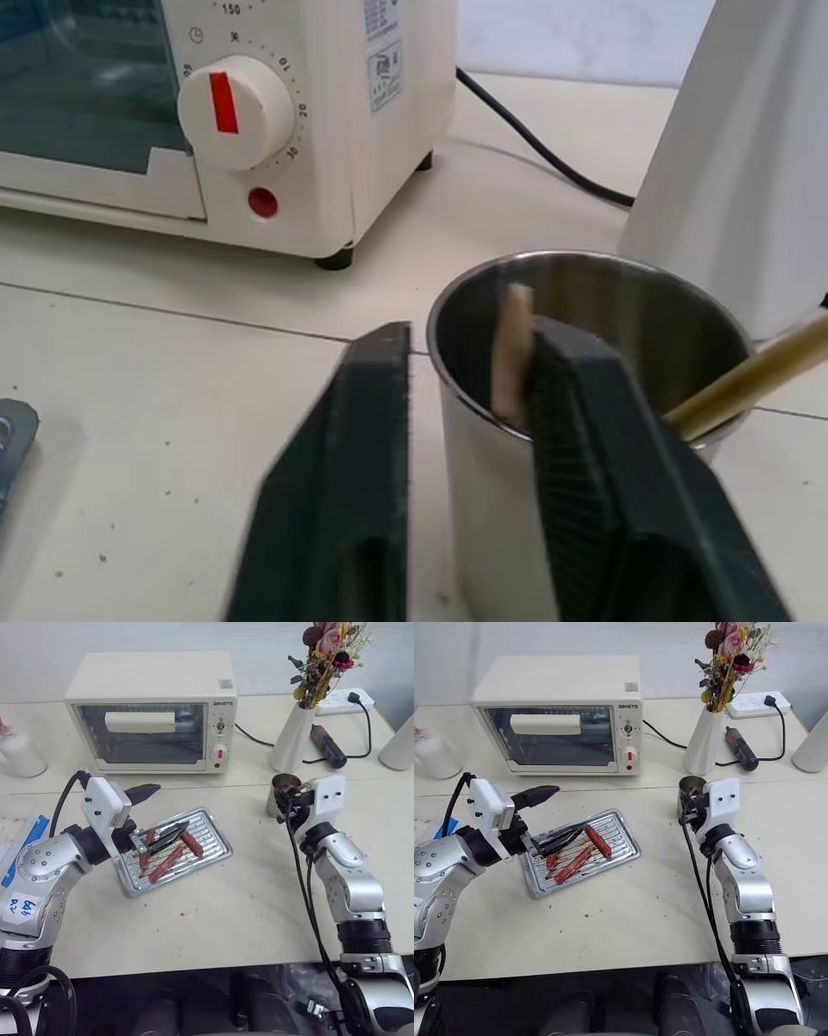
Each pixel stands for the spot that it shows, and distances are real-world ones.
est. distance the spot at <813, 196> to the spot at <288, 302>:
21.8 cm.
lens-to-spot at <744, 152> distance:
22.5 cm.
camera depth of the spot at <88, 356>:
26.4 cm.
